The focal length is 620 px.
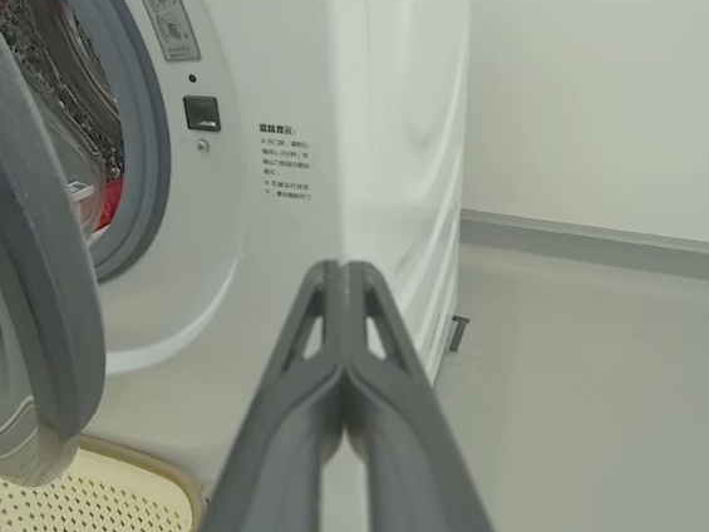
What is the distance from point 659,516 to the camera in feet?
2.102

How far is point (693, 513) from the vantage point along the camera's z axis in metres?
0.643

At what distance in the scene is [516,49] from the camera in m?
0.842

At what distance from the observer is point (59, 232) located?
0.241 metres

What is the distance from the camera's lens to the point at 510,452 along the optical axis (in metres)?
0.711

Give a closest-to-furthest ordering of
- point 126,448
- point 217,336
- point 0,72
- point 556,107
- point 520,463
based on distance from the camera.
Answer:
point 0,72 → point 217,336 → point 126,448 → point 520,463 → point 556,107

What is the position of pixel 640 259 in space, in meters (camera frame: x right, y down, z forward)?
(0.466, -0.011, 1.033)

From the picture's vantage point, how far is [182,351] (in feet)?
1.489

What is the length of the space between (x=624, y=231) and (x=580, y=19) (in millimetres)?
320

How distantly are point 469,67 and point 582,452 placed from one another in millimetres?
522

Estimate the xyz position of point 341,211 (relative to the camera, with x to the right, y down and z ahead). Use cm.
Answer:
(-0.7, -3.1, 35.4)

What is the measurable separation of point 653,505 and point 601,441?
0.294 ft

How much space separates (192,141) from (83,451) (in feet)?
1.092

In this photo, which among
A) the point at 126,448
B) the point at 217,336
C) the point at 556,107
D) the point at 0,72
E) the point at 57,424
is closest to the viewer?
the point at 0,72

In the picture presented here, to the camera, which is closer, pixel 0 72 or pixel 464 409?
pixel 0 72

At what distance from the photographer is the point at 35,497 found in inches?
23.12

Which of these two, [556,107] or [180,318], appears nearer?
[180,318]

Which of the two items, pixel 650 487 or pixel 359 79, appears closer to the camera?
pixel 359 79

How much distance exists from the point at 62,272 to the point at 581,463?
62.5 cm

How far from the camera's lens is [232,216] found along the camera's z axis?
393 millimetres

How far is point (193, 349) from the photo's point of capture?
451mm

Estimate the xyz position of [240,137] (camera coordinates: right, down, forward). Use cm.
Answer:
(-6.7, -7.5, 36.0)

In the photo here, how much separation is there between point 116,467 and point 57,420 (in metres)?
0.295
